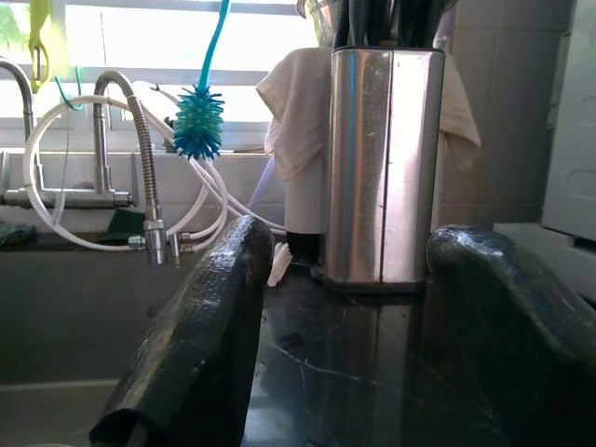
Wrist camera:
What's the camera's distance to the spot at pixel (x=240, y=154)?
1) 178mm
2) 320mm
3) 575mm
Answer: 3
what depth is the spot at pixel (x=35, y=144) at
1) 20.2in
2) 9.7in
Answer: 1
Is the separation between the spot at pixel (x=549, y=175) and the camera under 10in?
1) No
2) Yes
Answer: 1
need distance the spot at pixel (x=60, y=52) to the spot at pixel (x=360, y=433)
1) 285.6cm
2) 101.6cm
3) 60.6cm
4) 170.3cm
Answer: 3
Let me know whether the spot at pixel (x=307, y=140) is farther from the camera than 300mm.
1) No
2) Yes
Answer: 2
